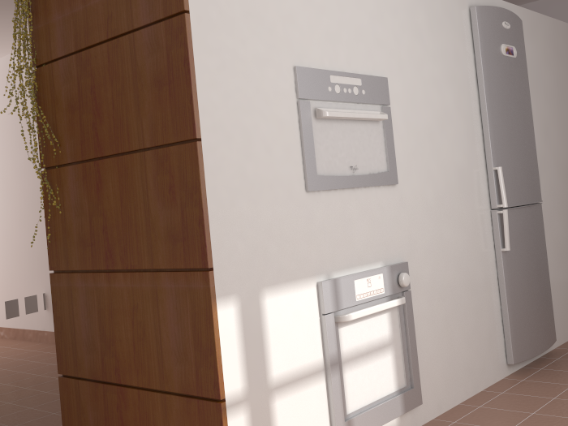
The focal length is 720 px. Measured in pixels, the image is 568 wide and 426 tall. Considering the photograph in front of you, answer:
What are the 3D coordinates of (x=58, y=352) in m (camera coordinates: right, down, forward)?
(-0.87, 0.54, 2.78)

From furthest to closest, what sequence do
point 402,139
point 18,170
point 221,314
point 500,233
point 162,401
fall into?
point 18,170 → point 500,233 → point 402,139 → point 162,401 → point 221,314

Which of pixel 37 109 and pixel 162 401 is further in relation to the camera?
pixel 37 109

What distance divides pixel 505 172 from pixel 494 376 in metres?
1.03

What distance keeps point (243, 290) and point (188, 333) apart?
0.71 ft

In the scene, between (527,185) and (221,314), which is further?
(527,185)

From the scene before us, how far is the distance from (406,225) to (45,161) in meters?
1.51

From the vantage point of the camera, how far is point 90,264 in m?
2.60

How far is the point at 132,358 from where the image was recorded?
8.12 feet

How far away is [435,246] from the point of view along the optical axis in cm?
327

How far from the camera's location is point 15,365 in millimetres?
5159

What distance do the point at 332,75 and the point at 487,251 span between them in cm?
144

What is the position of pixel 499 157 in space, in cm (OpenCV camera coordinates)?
(111, -29, 374)

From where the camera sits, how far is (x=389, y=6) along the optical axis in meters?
3.11

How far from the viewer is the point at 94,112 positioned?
2524 mm

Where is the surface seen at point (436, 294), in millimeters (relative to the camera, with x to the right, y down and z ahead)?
(674, 359, 3245)

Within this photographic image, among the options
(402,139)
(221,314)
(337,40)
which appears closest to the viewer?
(221,314)

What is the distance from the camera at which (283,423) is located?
242cm

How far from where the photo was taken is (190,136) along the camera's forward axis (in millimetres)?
2213

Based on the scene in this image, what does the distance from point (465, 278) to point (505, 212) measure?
46 centimetres

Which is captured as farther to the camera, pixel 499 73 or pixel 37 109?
pixel 499 73

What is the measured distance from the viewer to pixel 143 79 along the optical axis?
2.34 m

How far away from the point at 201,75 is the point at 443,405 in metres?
1.88
